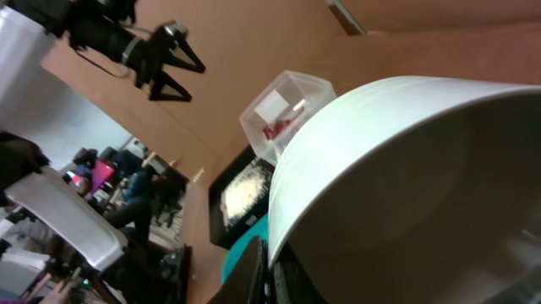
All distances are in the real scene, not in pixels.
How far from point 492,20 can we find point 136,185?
3337 mm

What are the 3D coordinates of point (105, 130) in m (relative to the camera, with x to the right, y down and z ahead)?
(-2.188, -0.272, 3.658)

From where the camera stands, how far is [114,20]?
0.449 m

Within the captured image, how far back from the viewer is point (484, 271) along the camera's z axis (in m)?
0.125

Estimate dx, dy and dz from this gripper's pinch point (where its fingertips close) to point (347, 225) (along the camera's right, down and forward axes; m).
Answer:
(0.043, 0.006, 0.053)

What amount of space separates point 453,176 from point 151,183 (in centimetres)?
365.7

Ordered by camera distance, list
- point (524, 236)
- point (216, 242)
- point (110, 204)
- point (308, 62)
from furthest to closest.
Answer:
1. point (110, 204)
2. point (308, 62)
3. point (216, 242)
4. point (524, 236)

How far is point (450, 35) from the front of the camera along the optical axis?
1.666 feet

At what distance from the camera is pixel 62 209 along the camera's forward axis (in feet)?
1.472

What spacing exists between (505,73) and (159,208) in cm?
372.1

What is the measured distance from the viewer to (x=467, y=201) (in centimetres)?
13.4

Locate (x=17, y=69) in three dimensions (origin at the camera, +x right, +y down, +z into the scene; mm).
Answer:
(-374, -121, 405)

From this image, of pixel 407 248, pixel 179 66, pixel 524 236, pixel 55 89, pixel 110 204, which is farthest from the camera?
pixel 55 89

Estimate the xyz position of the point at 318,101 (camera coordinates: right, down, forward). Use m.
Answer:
(0.085, -0.083, 0.468)

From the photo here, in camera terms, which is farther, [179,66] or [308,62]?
[308,62]

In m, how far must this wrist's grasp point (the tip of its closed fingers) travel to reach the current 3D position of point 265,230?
0.423

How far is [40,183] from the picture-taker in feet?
1.415

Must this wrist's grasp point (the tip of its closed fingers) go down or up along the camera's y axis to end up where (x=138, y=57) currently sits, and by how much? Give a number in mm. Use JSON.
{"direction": "up", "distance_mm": 189}

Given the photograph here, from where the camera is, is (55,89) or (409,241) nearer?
(409,241)

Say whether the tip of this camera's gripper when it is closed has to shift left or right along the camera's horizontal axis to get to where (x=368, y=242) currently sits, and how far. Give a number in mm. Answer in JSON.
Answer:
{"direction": "right", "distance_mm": 55}

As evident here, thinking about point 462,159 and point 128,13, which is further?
point 128,13

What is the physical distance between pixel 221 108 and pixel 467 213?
3.063 feet

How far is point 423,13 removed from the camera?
578mm

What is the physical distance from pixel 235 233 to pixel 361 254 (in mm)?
410

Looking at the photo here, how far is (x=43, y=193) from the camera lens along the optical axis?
1.423 feet

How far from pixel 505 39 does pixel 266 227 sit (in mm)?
477

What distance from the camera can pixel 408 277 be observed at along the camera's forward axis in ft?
0.447
